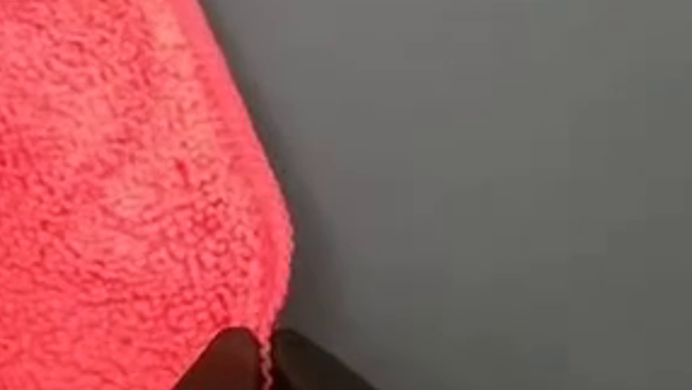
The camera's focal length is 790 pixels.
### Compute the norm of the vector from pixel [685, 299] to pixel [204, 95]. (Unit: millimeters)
~76 mm

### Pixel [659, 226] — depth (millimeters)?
~121 mm

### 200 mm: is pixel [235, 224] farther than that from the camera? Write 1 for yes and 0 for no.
0

